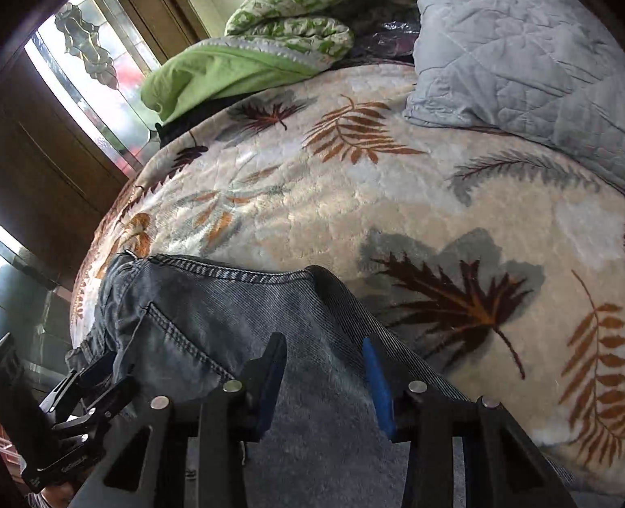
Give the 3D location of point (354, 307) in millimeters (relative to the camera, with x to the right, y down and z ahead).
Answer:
(23, 30, 135)

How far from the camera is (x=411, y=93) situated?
0.276 metres

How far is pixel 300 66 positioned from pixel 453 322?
41.2cm

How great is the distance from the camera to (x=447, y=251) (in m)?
0.168

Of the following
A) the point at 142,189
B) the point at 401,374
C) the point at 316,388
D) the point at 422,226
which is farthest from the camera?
the point at 142,189

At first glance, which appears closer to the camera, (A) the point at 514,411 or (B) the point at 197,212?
(A) the point at 514,411

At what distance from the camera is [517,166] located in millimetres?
184

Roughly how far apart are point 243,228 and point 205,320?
101mm

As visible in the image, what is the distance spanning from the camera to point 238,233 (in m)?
0.230

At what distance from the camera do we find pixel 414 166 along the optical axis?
0.221 metres

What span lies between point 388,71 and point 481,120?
18.8cm

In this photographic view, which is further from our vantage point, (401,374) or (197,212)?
(197,212)

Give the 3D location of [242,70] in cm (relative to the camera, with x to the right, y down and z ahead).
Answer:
(-11.7, -30.4, 31.8)

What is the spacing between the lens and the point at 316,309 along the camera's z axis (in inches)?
5.60

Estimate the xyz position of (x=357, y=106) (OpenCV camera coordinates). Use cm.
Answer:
(6.0, -20.6, 30.0)

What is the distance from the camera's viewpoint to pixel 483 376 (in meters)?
0.116

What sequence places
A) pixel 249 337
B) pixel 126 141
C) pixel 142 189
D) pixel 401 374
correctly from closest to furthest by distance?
pixel 401 374
pixel 249 337
pixel 142 189
pixel 126 141

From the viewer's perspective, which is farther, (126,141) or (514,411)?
(126,141)

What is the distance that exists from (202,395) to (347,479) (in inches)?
4.40

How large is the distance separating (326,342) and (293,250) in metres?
0.091

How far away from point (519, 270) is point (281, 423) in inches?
7.88

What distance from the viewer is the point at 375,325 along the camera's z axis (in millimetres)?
127

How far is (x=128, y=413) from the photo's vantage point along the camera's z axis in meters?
0.141
